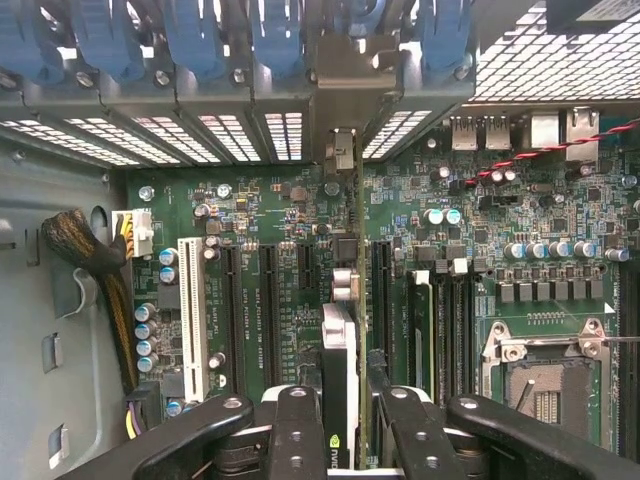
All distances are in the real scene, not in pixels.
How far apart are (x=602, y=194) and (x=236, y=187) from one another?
0.683 feet

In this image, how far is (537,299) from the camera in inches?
8.53

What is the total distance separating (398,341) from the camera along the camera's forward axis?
22.1 centimetres

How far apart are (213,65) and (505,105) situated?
14.5cm

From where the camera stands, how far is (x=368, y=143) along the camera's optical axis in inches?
6.64

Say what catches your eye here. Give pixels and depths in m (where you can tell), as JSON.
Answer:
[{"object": "gpu", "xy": [340, 350]}, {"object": "empty CPU socket", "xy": [545, 385], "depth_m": 0.224}]

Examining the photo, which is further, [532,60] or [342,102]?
[532,60]

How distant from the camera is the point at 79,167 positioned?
18.0 centimetres

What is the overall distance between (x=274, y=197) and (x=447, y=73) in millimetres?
125

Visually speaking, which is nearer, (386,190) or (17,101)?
(17,101)

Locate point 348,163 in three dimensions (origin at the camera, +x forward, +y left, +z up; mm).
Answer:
(148, -11, 31)

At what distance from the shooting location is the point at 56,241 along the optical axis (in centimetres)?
14.3

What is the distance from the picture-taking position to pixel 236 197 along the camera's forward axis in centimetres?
21.5

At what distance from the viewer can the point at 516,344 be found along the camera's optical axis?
0.221m

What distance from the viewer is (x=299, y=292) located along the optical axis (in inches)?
8.60

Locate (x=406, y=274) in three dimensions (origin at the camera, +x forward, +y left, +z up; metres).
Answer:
(0.220, -0.049, -0.016)

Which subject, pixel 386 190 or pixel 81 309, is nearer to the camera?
pixel 81 309

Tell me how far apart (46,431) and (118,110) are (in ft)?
0.420
